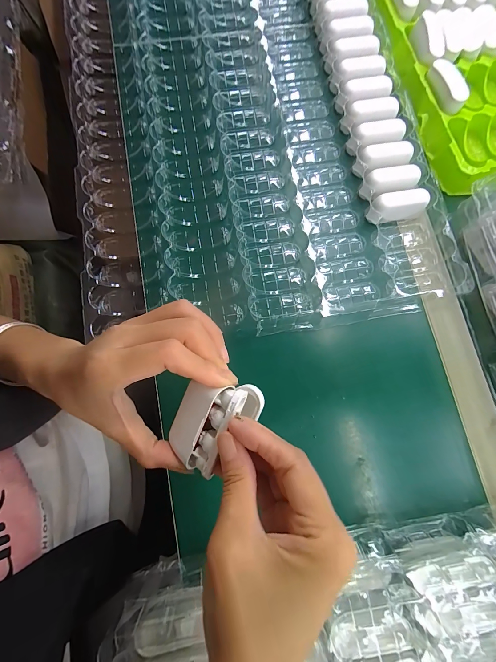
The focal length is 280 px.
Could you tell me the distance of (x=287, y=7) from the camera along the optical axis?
0.39m

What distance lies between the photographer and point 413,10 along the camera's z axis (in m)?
0.36

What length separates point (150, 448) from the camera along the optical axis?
0.19 meters

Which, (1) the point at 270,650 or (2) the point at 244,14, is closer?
(1) the point at 270,650

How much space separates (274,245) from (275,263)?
0.90 inches

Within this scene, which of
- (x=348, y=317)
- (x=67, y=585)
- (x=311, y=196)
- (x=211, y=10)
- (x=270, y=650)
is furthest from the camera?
(x=211, y=10)

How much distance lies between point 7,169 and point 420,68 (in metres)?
0.81

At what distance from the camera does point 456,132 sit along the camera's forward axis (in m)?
0.34

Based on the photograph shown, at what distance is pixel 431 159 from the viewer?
0.36 m

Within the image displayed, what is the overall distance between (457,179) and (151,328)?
384 millimetres

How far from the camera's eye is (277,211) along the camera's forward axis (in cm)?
33.3

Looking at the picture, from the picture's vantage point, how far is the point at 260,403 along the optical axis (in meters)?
0.19

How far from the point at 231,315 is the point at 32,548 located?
0.823ft

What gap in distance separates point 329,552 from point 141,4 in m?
0.59

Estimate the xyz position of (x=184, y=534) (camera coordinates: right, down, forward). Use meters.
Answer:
(-0.061, 0.195, 0.269)

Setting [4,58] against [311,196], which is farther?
[4,58]

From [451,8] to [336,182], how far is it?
27.4 centimetres

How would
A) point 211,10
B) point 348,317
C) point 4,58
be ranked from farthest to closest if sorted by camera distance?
1. point 4,58
2. point 211,10
3. point 348,317

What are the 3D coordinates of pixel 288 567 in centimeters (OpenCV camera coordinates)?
(1.8, 10.7, 12.6)

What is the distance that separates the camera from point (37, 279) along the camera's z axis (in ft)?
2.80

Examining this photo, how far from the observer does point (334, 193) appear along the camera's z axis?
1.114ft

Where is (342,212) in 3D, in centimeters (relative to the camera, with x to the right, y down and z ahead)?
(11.1, -13.8, 33.6)

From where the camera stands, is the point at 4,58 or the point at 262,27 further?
the point at 4,58
